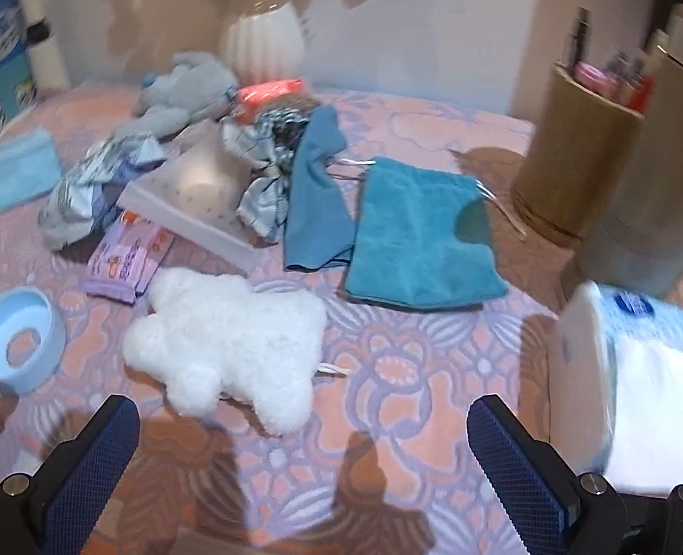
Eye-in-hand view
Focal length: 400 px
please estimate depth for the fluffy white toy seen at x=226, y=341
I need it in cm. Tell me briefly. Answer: The fluffy white toy seen at x=226, y=341 is at a depth of 15.1 centimeters.
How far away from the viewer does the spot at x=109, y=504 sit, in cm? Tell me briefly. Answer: The depth of the spot at x=109, y=504 is 12.5 centimeters.
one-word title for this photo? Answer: Clutter
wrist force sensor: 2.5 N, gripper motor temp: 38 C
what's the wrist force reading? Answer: The wrist force sensor reads 2.5 N.
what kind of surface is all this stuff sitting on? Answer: It's on a surface covered with a pink and purple floral-patterned cloth.
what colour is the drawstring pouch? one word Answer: Teal
